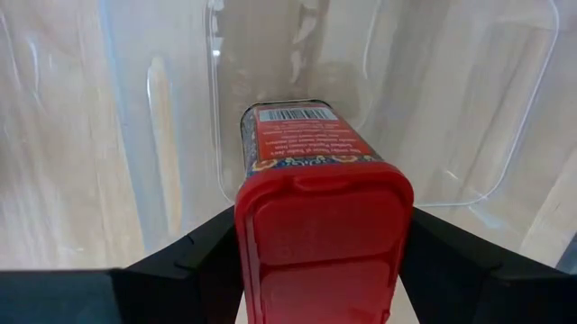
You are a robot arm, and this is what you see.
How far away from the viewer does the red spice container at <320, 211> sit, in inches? Approximately 3 inches.
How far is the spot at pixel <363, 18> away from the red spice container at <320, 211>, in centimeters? Approximately 10 centimeters.
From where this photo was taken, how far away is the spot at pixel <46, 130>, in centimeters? Approximately 14 centimeters.
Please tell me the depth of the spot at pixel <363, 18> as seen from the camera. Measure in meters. Approximately 0.13 meters.
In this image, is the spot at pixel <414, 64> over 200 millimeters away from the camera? No.
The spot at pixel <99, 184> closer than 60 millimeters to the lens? No.
